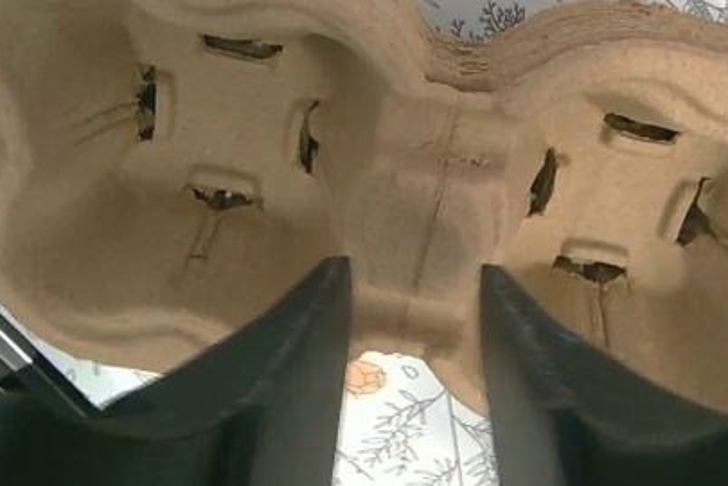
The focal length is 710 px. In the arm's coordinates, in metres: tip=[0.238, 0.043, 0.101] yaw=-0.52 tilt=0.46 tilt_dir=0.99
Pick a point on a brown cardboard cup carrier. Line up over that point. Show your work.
Brown cardboard cup carrier: at (195, 105)
Where the gripper would land: (412, 275)
Error right in the picture ≈ -0.056 m
Error up in the picture ≈ 0.023 m
Picture right, in the arm's axes = (cos(yaw), sin(yaw)) = (cos(-0.52), sin(-0.52)) = (0.868, -0.497)
Picture up, in the arm's axes = (-sin(yaw), cos(yaw)) = (0.497, 0.868)
Move = error right * picture right + error up * picture up = -0.056 * (0.868, -0.497) + 0.023 * (0.497, 0.868) = (-0.037, 0.048) m
Goal = tip + move = (0.238, 0.043) + (-0.037, 0.048) = (0.201, 0.091) m
Distance to move = sqrt((-0.037)^2 + 0.048^2) = 0.061 m
Lined up before the move (within 0.02 m)? 0.061 >= 0.02, so no
